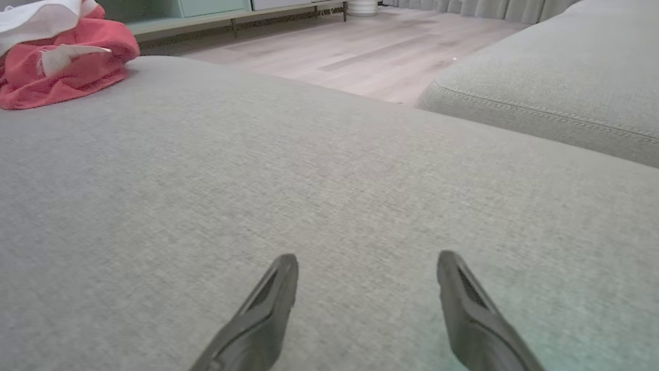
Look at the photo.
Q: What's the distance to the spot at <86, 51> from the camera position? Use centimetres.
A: 32.4 centimetres.
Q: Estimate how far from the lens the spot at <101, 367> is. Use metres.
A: 0.100 metres.
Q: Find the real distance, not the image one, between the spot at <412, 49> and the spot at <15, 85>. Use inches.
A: 84.4 inches.
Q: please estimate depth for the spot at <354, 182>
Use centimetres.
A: 17.5 centimetres.
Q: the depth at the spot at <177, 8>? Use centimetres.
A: 203.2 centimetres.
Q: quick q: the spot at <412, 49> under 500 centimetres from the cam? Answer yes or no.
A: Yes.
